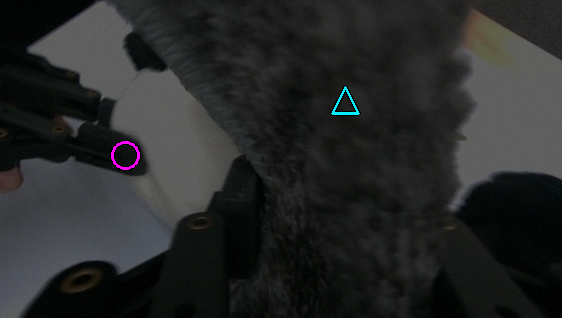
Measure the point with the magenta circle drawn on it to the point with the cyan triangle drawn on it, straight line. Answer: 141 mm.
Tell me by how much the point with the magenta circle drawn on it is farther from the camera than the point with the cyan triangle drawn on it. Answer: 100 mm.
